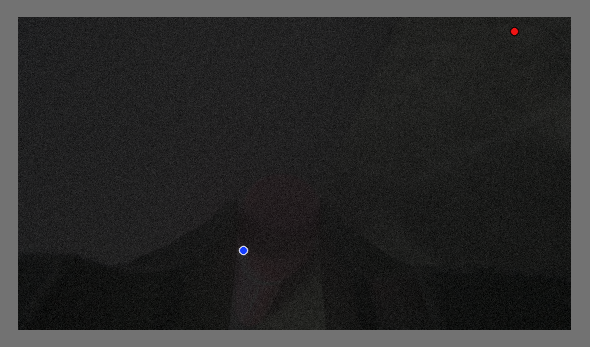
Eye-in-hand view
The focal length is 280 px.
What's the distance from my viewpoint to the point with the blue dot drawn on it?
Looks like 5.5 in.
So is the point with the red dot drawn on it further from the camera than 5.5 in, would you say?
No.
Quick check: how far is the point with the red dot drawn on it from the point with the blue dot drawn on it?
roughly 5.5 in
